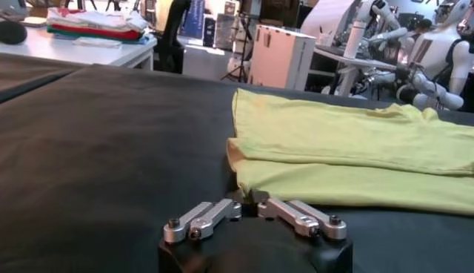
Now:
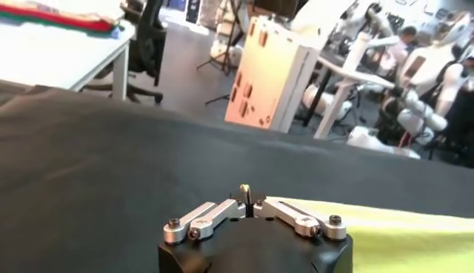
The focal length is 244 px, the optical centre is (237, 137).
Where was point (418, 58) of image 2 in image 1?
[425, 42]
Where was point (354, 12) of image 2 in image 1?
[358, 11]
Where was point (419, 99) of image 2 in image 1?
[429, 79]
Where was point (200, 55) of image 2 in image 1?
[217, 72]
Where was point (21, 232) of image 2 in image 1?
[99, 111]
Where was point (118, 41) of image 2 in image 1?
[144, 46]
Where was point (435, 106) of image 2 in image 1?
[448, 85]
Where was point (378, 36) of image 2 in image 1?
[387, 31]
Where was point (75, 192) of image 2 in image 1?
[124, 101]
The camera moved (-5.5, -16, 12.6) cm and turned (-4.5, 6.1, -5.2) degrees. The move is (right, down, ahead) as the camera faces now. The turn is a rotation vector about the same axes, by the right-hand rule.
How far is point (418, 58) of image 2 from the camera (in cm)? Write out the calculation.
In image 1: (425, 42)
Lens distortion: small
Corrected for the turn = (425, 42) rotated by (4.5, -6.1, 5.2) degrees = (399, 43)
Parallax in x = 399 - 418 = -19 px
Pixels from centre = 399 - 237 = 162 px
Depth = (focal length * move right - pixels from centre * move ahead) / parallax = (244 * (-5.5) - 162 * 12.6) / (-19) = (-1342 - 2041.2) / (-19) = -3383.2 / (-19) = 178.1 cm
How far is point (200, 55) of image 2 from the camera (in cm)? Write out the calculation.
In image 1: (217, 72)
Lens distortion: small
Corrected for the turn = (217, 72) rotated by (4.5, -6.1, 5.2) degrees = (197, 47)
Parallax in y = 47 - 55 = -8 px, too small to triangulate
Depth by eye: about 363.7 cm
